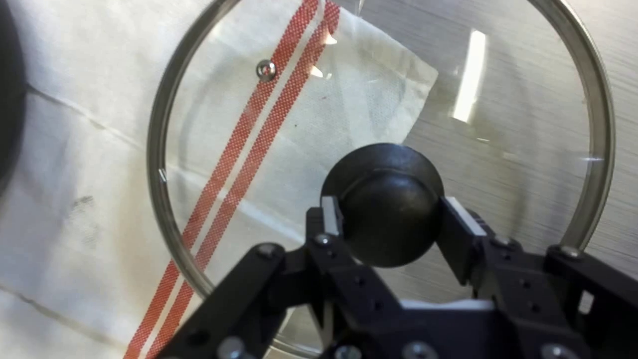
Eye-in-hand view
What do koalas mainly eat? Eucalyptus leaves
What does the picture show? A black robotic gripper is holding the black knob of a clear, metal-rimmed lid above a white cloth with red stripes and a brushed metal surface.
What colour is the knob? Black
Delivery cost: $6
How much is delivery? Delivery costs $6.
The surface at (x=477, y=248) and the lid @ (x=382, y=164): which is further from the camera? The lid @ (x=382, y=164).
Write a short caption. A gripper grasps a glass lid by its knob over a striped cloth.
